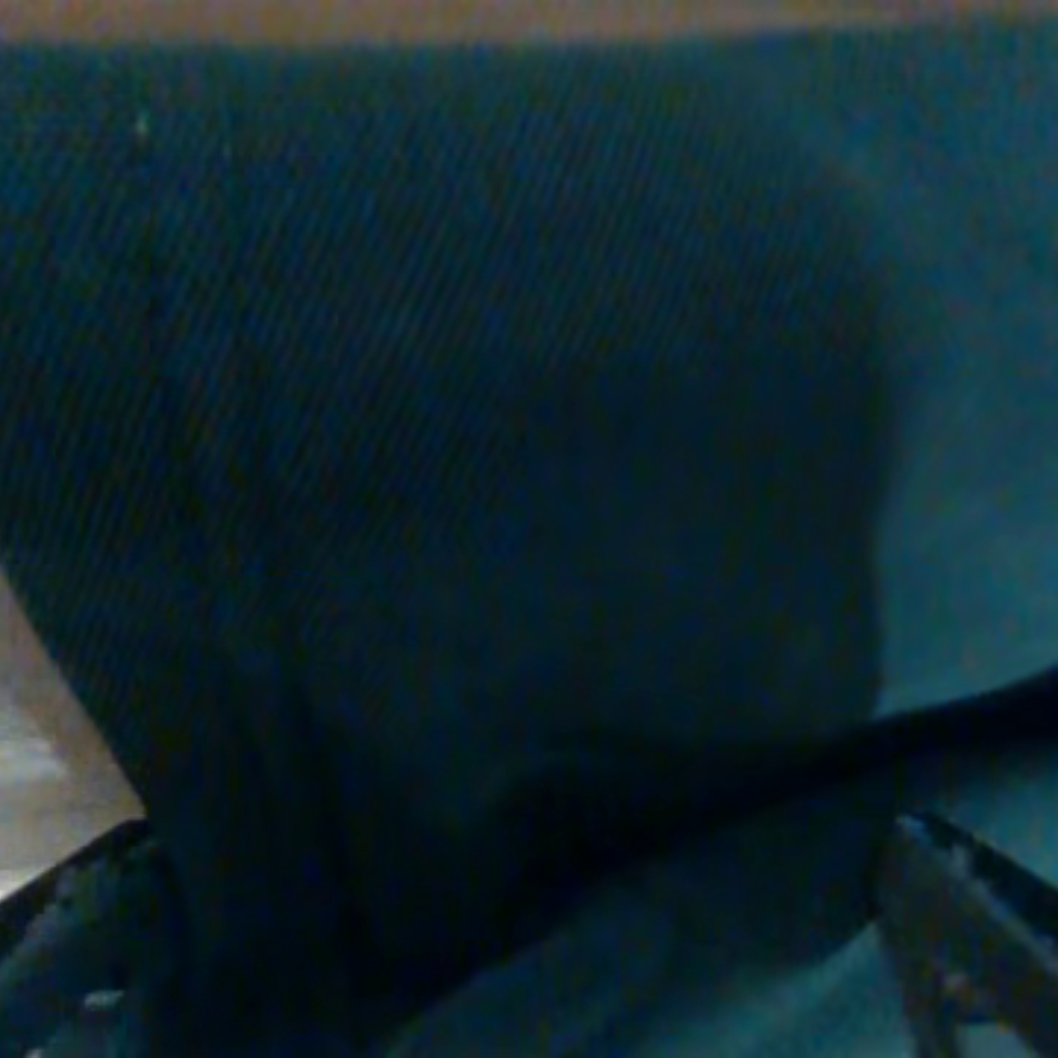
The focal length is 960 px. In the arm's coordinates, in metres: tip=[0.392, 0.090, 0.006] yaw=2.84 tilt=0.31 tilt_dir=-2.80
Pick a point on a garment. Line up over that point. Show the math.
Garment: pixel (601, 415)
Spot straight below the gripper: (507, 821)
Offset right in the picture ≈ 0.008 m
Offset up in the picture ≈ 0.043 m
Picture right, in the arm's axes = (cos(yaw), sin(yaw)) = (cos(2.84), sin(2.84)) = (-0.955, 0.297)
Picture up, in the arm's axes = (-sin(yaw), cos(yaw)) = (-0.297, -0.955)
Move = offset right × picture right + offset up × picture up = 0.008 × (-0.955, 0.297) + 0.043 × (-0.297, -0.955) = (-0.020, -0.039) m
New position = tip + move = (0.392, 0.090) + (-0.020, -0.039) = (0.372, 0.051) m
Distance to move = √((-0.020)² + (-0.039)²) = 0.044 m
Lined up before the move (within 0.02 m)? 0.044 ≥ 0.02, so no
